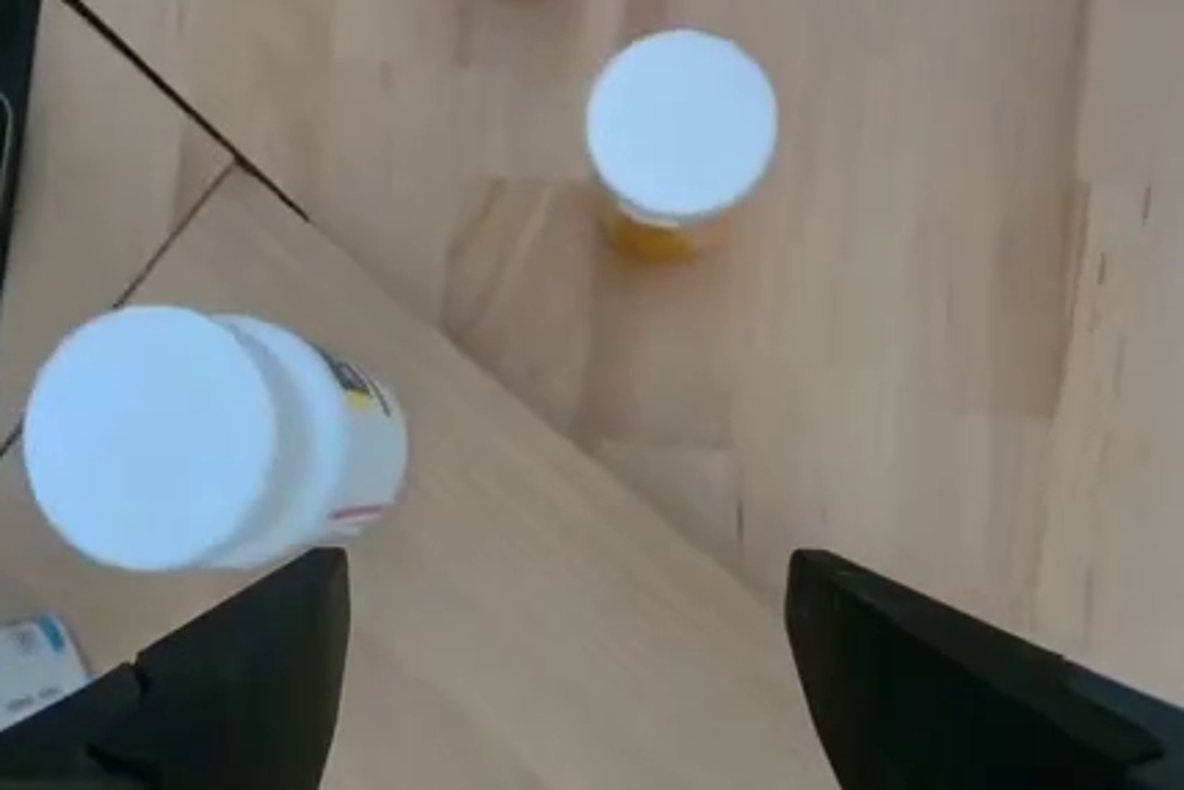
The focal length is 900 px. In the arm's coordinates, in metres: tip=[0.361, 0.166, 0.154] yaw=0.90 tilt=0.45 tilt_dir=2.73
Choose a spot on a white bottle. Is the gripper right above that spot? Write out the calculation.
White bottle: at (213, 440)
Where the gripper would land: (593, 538)
Error right in the image ≈ -0.058 m
Error up in the image ≈ 0.019 m
Image right, in the arm's axes = (cos(yaw), sin(yaw)) = (cos(0.90), sin(0.90)) = (0.622, 0.783)
Image up, in the arm's axes = (-sin(yaw), cos(yaw)) = (-0.783, 0.622)
Move = error right * image right + error up * image up = -0.058 * (0.622, 0.783) + 0.019 * (-0.783, 0.622) = (-0.051, -0.034) m
Goal = tip + move = (0.361, 0.166) + (-0.051, -0.034) = (0.310, 0.132) m
Distance to move = sqrt((-0.051)^2 + (-0.034)^2) = 0.061 m
Lined up (within 0.02 m)? 0.061 >= 0.02, so no
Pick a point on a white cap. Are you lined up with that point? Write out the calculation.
White cap: at (680, 109)
Where the gripper would land: (593, 538)
Error right in the image ≈ 0.022 m
Error up in the image ≈ 0.101 m
Image right, in the arm's axes = (cos(yaw), sin(yaw)) = (cos(0.90), sin(0.90)) = (0.622, 0.783)
Image up, in the arm's axes = (-sin(yaw), cos(yaw)) = (-0.783, 0.622)
Move = error right * image right + error up * image up = 0.022 * (0.622, 0.783) + 0.101 * (-0.783, 0.622) = (-0.065, 0.080) m
Goal = tip + move = (0.361, 0.166) + (-0.065, 0.080) = (0.296, 0.246) m
Distance to move = sqrt((-0.065)^2 + 0.080^2) = 0.103 m
Lined up (within 0.02 m)? 0.103 >= 0.02, so no
